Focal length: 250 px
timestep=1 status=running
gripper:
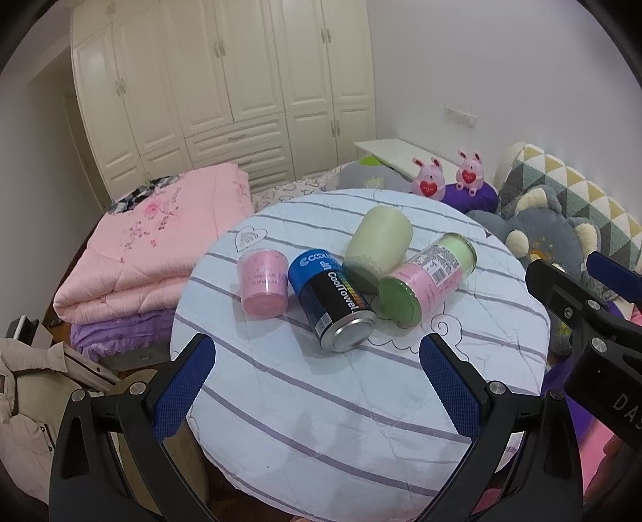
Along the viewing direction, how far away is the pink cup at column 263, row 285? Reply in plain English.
Roughly 26.3 cm.

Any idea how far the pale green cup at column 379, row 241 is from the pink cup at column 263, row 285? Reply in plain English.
About 14.2 cm.

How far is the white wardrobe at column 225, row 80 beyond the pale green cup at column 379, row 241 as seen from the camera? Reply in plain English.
Around 97.8 cm deeper.

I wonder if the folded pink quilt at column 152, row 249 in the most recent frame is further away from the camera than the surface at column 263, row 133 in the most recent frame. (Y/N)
N

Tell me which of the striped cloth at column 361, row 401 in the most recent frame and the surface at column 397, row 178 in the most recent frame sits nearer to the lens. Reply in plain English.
The striped cloth at column 361, row 401 in the most recent frame sits closer.

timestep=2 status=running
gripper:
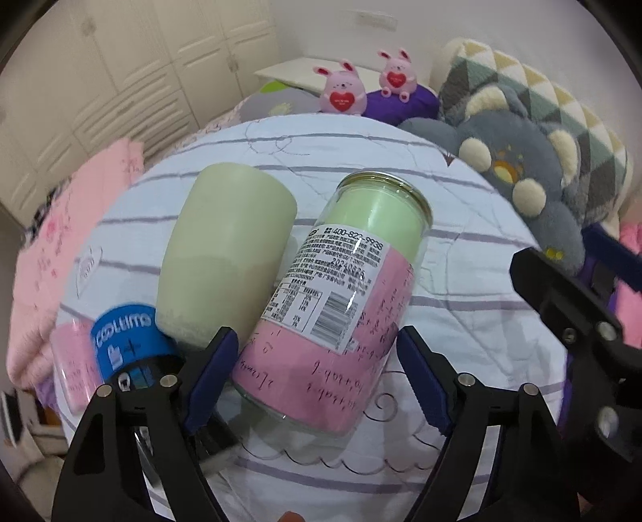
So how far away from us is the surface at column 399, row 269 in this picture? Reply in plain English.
10.5 cm or so.

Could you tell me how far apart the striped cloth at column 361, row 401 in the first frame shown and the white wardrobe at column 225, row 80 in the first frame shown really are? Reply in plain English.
Best guess: 185.7 cm.

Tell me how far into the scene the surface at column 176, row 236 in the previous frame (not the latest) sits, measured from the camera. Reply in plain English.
The camera is 73.9 cm from the surface at column 176, row 236 in the previous frame (not the latest).

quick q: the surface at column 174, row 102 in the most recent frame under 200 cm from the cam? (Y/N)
Y

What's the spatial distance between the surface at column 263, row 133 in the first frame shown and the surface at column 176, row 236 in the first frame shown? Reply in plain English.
Looks like 122.8 cm.

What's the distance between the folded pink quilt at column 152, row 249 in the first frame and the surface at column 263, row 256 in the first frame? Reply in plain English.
About 62.8 cm.

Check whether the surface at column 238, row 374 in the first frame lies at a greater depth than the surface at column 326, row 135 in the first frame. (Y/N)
N

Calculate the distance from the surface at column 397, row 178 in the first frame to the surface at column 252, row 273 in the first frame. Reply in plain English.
Straight line: 106.4 cm.

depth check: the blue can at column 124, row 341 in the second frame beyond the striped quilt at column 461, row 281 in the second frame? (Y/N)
N

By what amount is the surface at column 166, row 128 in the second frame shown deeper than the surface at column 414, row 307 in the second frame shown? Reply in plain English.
The surface at column 166, row 128 in the second frame shown is 108.5 cm farther back.

